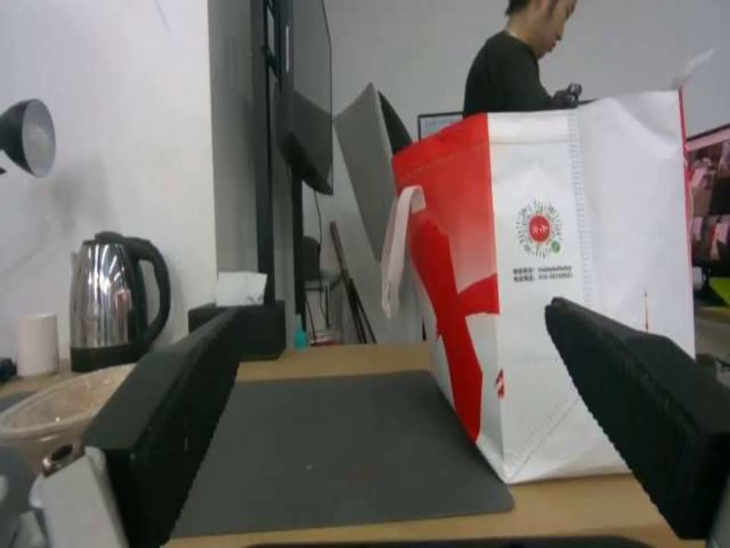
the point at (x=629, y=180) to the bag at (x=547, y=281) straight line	106 millimeters
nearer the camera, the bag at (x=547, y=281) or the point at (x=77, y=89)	the bag at (x=547, y=281)
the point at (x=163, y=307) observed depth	864 millimeters
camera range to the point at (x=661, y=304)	336 millimeters
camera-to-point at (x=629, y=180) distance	346 millimeters
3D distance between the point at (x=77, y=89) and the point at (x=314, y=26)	663 millimeters
